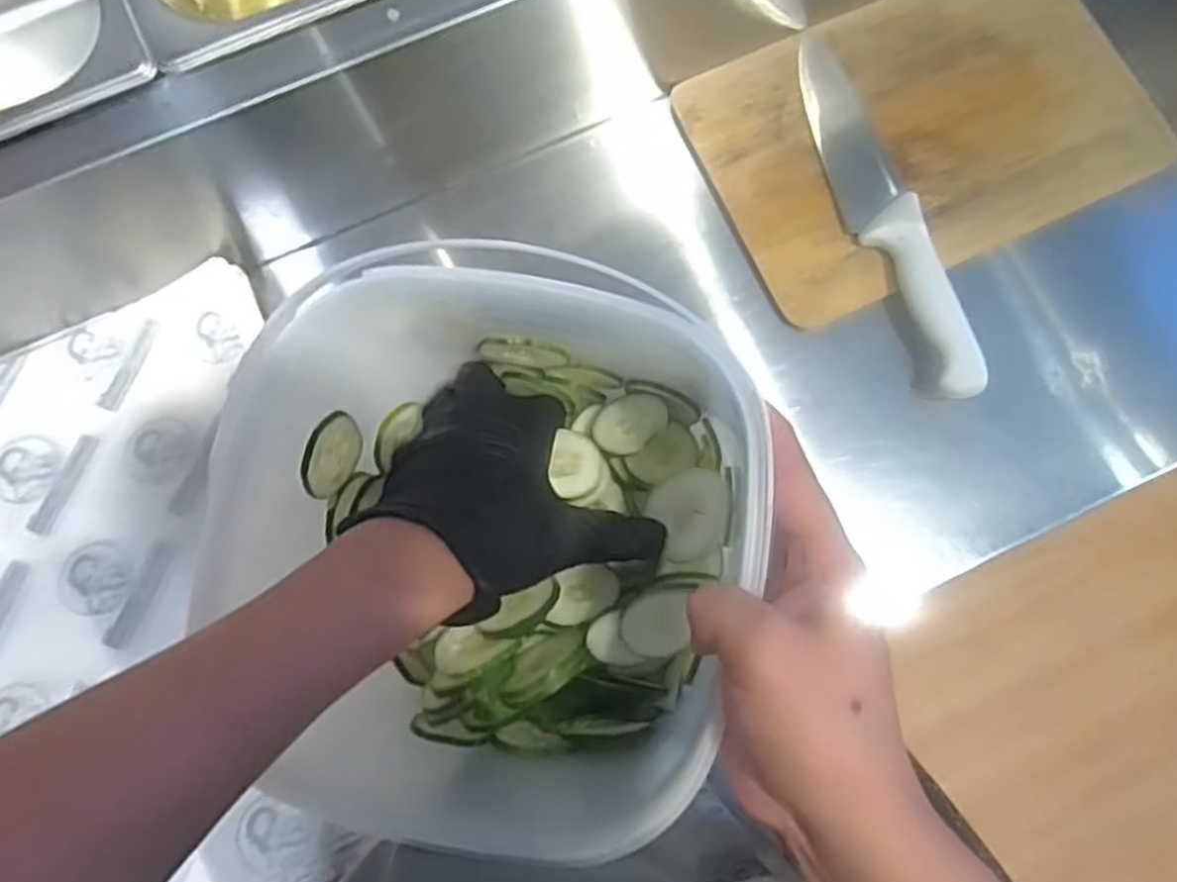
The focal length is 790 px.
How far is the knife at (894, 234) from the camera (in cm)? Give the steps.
Edge pixels: (797, 55), (978, 394)
True size across the line of sight ≈ 25.5 cm
Size in pixels = sqrt((978 - 797)^2 + (394 - 55)^2) = 384 px
Distance = focal length * true size / size in pixels = 790 * 25.5 / 384 = 52.5 cm
